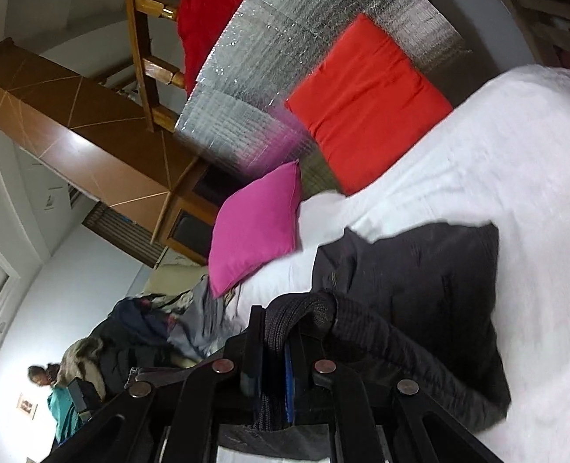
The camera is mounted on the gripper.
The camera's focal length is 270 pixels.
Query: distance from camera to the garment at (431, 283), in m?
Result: 0.297 m
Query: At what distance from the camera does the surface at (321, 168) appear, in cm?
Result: 102.5 cm
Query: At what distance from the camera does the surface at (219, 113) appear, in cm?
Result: 90.7 cm
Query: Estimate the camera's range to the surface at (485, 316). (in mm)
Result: 207 mm
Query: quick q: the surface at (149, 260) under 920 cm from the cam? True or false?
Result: true
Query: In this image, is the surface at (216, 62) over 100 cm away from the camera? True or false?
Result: false
